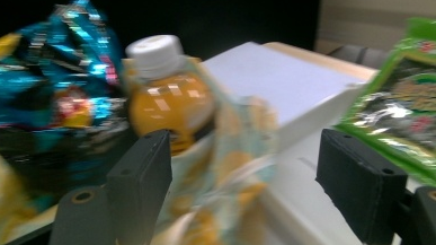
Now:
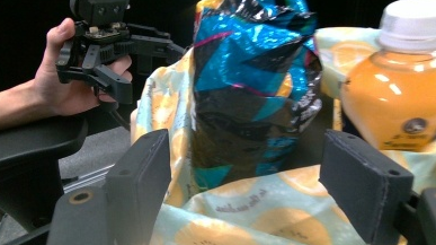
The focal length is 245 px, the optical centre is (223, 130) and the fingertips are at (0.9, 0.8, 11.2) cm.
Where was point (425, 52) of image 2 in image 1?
[169, 75]
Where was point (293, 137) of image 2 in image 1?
[99, 158]
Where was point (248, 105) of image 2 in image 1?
[26, 140]
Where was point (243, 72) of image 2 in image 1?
[9, 114]
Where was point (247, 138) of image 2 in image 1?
[50, 167]
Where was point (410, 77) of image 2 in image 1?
[165, 96]
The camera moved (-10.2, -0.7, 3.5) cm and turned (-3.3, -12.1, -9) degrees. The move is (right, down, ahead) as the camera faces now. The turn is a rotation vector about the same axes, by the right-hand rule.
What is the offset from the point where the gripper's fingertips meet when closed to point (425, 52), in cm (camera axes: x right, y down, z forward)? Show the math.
In image 1: (169, 75)
Lens distortion: small
Without the rotation = (169, 75) rotated by (3.3, 12.1, 9) degrees = (231, 57)
Parallax in x = 231 - 425 = -194 px
Pixels from centre = 231 - 223 = 8 px
Depth = (focal length * move right - pixels from centre * move ahead) / parallax = (245 * (-10.2) - 8 * 3.5) / (-194) = (-2499 - 28) / (-194) = -2527 / (-194) = 13.0 cm
Right of the camera = (x - centre x) * depth / focal length = (425 - 223) * 13.0 / 245 = 10.7 cm
Down from the camera = (y - centre y) * depth / focal length = (52 - 130) * 13.0 / 245 = -4.1 cm
From the fingertips = (right, down, depth) - fingertips = (10.7, -4.1, 13.0) - (0.9, 0.8, 11.2) = (9.8, -4.9, 1.8) cm
Would closing now pinch that exact spot? no
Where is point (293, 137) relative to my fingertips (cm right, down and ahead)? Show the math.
In image 1: (99, 158)
Lens distortion: small
Without the rotation = (99, 158) rotated by (3.3, 12.1, 9) degrees = (157, 128)
Parallax in x = 157 - 293 = -136 px
Pixels from centre = 157 - 223 = -66 px
Depth = (focal length * move right - pixels from centre * move ahead) / parallax = (245 * (-10.2) - (-66) * 3.5) / (-136) = (-2499 - (-231)) / (-136) = -2268 / (-136) = 16.7 cm
Right of the camera = (x - centre x) * depth / focal length = (293 - 223) * 16.7 / 245 = 4.8 cm
Down from the camera = (y - centre y) * depth / focal length = (137 - 130) * 16.7 / 245 = 0.5 cm
From the fingertips = (right, down, depth) - fingertips = (4.8, 0.5, 16.7) - (0.9, 0.8, 11.2) = (3.9, -0.3, 5.5) cm
Would closing now pinch that exact spot? no
